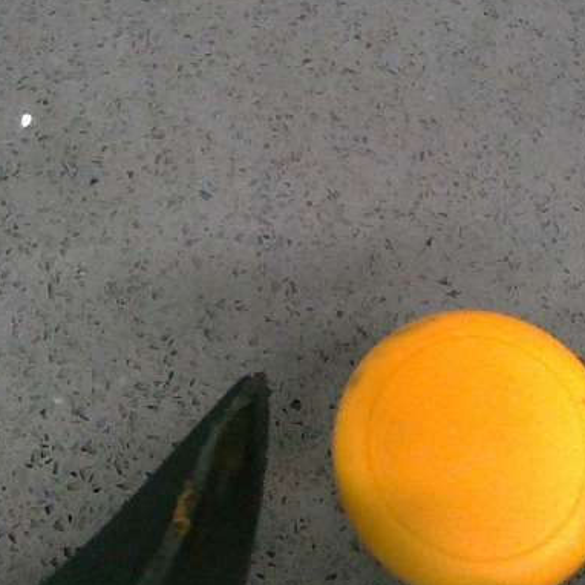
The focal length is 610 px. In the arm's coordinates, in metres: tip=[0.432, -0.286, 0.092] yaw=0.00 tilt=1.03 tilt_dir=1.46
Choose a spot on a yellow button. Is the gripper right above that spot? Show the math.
Yellow button: pixel (477, 455)
Where the gripper would land: (402, 387)
Gap right in the picture ~ 0.003 m
Gap up in the picture ~ -0.015 m
Picture right, in the arm's axes = (cos(yaw), sin(yaw)) = (cos(0.00), sin(0.00)) = (1.000, 0.000)
Picture up, in the arm's axes = (-sin(yaw), cos(yaw)) = (0.000, 1.000)
Move = gap right * picture right + gap up * picture up = 0.003 * (1.000, 0.000) + (-0.015) * (0.000, 1.000) = (0.003, -0.015) m
Target = tip + move = (0.432, -0.286) + (0.003, -0.015) = (0.435, -0.301) m
Length of the move = sqrt(0.003**2 + (-0.015)**2) = 0.015 m
Lined up (within 0.02 m)? 0.015 < 0.02, so yes
